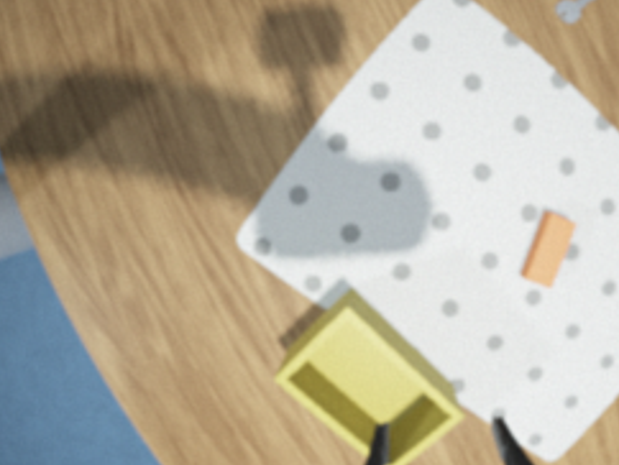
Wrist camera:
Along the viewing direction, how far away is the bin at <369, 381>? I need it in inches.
14.4 inches.

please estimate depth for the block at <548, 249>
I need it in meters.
0.316 meters.

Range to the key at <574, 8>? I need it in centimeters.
30.2 centimeters.

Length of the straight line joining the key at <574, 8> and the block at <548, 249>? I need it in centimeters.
19.5 centimeters.

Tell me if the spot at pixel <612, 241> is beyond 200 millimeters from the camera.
Yes.

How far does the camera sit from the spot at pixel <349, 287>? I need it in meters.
0.360 meters.

